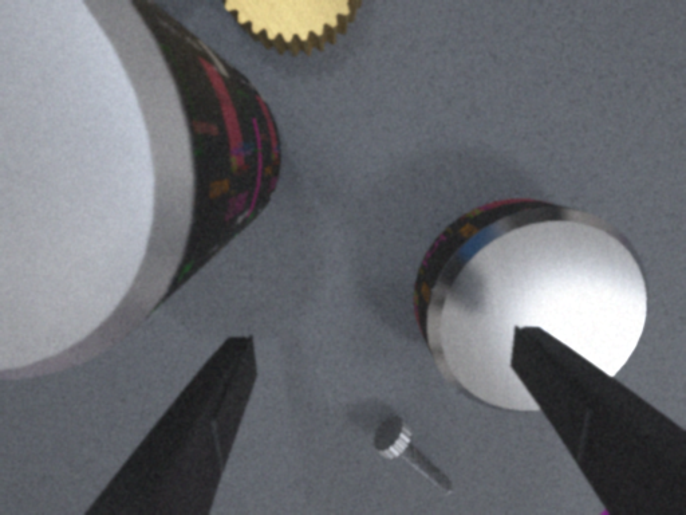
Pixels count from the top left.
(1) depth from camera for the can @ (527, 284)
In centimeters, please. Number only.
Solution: 14.0
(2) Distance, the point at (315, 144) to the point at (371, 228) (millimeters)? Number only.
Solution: 43
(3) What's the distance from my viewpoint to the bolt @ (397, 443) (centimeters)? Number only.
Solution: 17.8
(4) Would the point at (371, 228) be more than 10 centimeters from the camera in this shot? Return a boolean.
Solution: True
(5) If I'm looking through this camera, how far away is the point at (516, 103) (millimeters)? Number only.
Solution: 156
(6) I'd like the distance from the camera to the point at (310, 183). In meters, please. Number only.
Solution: 0.163
